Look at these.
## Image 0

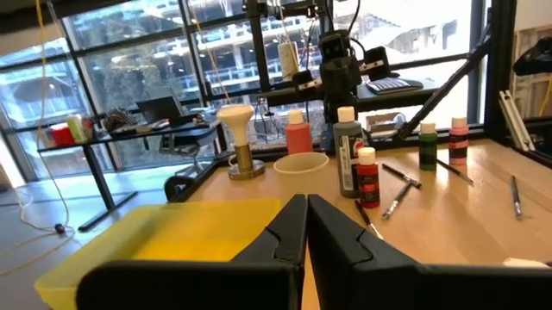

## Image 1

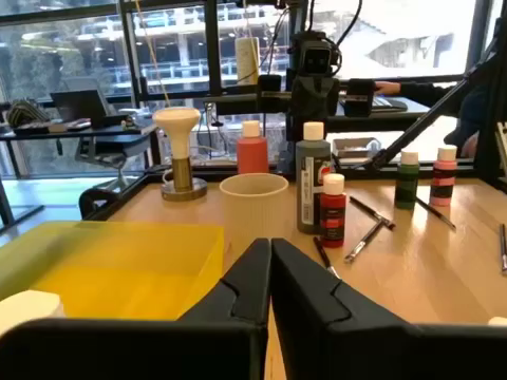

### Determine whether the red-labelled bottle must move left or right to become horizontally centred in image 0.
left

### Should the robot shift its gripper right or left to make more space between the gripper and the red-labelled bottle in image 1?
left

